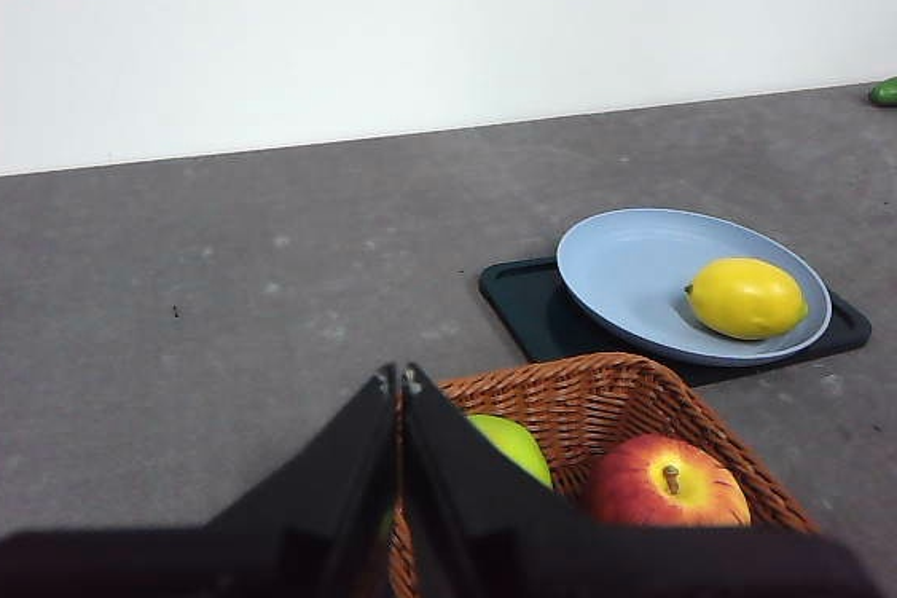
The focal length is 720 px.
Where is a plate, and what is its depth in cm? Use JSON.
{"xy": [626, 260], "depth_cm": 63.1}
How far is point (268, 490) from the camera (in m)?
0.09
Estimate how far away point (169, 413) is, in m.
0.48
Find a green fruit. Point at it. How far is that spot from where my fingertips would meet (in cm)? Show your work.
Where the fingertips would meet: pixel (398, 388), depth ≈ 13.3 cm
Green fruit: pixel (505, 432), depth ≈ 36.8 cm
Ahead = object depth - fingertip depth = 36.8 - 13.3 = 23.5 cm
Right of the fingertips ≈ 5.4 cm
Down from the fingertips ≈ 7.0 cm
Straight-line distance = sqrt(ahead^2 + right^2 + down^2) = sqrt(23.5^2 + 5.4^2 + 7.0^2) = 25.1 cm
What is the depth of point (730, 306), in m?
0.52
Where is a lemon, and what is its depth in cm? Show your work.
Pixel: (743, 297)
Opposite edges: (746, 259), (746, 338)
Size in the image = 338 - 259 = 79 px
Physical size ≈ 5.8 cm
Distance from the camera = focal length * physical size / size in the image = 720 * 5.8 / 79 = 52.9 cm
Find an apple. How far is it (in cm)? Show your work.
Pixel: (654, 479)
Opposite edges: (588, 479), (735, 479)
Size in the image = 735 - 588 = 147 px
Physical size ≈ 6.8 cm
Distance from the camera = focal length * physical size / size in the image = 720 * 6.8 / 147 = 33.3 cm
